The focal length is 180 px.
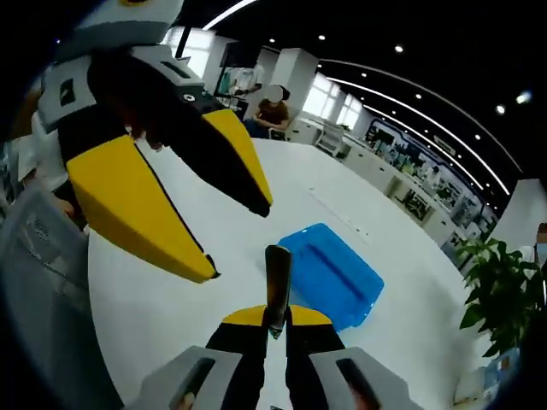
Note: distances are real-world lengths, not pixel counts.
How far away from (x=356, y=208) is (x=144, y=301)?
61.4 centimetres

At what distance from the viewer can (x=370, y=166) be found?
2.199m

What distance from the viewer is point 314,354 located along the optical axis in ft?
0.172

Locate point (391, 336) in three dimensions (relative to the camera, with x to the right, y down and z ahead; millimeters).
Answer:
(215, 219, 228)

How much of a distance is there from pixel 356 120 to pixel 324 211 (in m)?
5.668

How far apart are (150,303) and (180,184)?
281 millimetres

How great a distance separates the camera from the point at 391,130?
4.210 meters

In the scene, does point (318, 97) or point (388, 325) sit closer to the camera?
point (388, 325)

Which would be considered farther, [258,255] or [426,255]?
[426,255]

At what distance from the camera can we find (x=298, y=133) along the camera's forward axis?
2.937 meters

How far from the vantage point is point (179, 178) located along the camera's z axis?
1.277ft

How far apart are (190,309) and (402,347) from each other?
37.3 cm

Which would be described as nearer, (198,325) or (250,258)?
(198,325)

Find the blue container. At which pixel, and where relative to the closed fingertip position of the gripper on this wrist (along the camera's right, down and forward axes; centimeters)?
(332, 273), offset (10.1, 4.1, 18.6)

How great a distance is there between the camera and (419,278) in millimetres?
390

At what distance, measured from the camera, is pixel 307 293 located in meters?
0.249

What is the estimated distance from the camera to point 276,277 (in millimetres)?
78

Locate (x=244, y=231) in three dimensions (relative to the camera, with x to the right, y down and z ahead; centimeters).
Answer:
(-5.7, 2.5, 32.7)
